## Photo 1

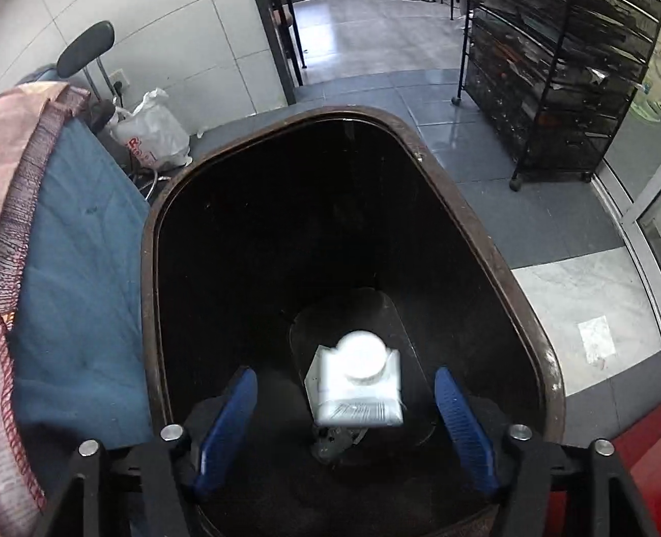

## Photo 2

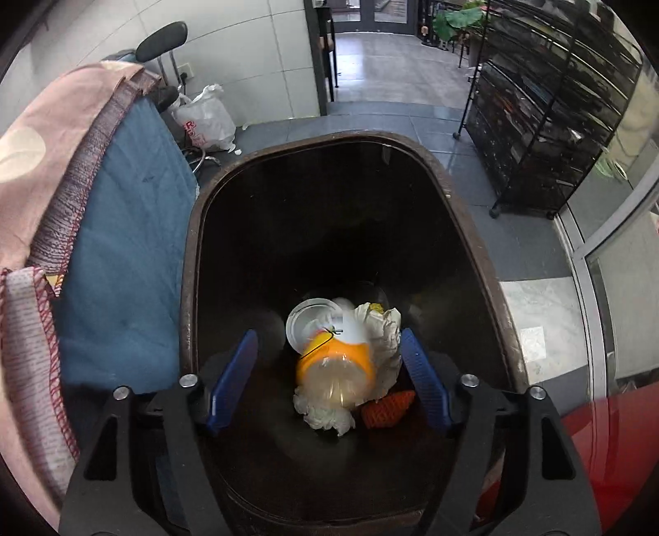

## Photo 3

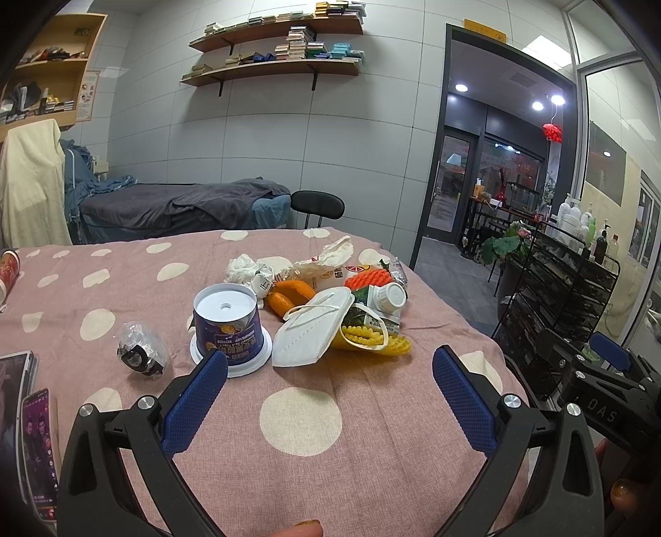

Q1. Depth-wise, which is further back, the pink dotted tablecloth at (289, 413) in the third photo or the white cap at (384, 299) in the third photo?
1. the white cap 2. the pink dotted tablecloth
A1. 1

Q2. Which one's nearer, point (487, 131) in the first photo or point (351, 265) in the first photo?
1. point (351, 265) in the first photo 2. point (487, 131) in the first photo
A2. 1

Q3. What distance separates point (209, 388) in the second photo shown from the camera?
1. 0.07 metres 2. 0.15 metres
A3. 1

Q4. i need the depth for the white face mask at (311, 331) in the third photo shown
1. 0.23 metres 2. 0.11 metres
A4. 1

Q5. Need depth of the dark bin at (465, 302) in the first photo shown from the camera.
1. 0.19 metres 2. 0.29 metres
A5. 1

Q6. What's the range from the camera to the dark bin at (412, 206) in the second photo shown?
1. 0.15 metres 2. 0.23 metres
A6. 2

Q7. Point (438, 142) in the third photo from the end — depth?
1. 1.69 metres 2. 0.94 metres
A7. 2

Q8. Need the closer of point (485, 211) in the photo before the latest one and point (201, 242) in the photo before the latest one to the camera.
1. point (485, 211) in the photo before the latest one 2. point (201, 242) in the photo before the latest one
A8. 2

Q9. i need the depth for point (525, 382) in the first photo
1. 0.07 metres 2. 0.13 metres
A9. 2

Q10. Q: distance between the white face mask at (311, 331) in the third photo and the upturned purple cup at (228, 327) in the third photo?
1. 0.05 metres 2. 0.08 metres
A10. 2

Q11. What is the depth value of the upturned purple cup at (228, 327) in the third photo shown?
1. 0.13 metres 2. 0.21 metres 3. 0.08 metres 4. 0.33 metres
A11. 2

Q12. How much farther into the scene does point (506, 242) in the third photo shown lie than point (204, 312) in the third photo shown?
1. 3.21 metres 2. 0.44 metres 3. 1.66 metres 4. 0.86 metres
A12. 3

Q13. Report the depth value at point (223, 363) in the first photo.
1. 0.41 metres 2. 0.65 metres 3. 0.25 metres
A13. 3

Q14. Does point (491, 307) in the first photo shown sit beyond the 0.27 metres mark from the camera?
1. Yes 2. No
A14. 2

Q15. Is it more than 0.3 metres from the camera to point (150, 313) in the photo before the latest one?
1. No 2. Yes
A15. 1

